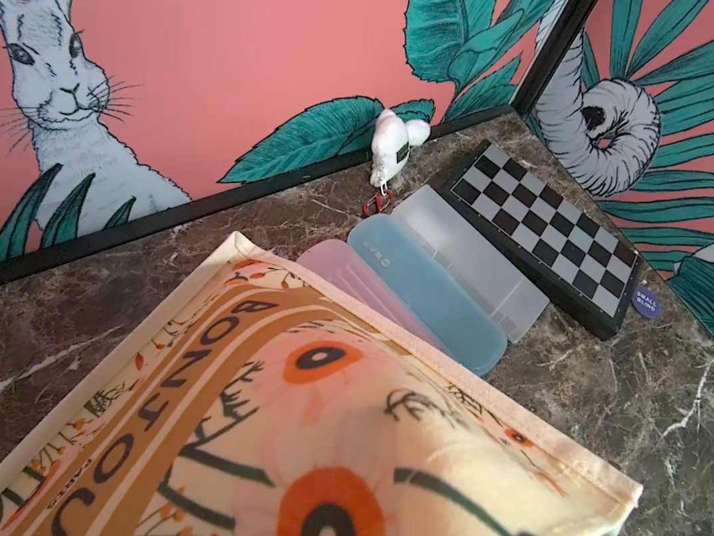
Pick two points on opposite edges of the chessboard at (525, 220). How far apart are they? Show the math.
Real size ≈ 27.7 cm
Edge pixels: (462, 170), (629, 303)
Apparent size = √((629 - 462)² + (303 - 170)²) = 213 px
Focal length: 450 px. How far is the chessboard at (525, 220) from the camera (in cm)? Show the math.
Distance from the camera = focal length × real size / apparent size = 450 × 27.7 / 213 = 58.5 cm
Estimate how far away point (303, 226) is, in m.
0.528
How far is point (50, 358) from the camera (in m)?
0.384
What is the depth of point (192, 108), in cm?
43.6
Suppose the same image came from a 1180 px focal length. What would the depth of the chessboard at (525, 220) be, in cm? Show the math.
Distance from the camera = focal length × real size / apparent size = 1180 × 27.7 / 213 = 153.5 cm
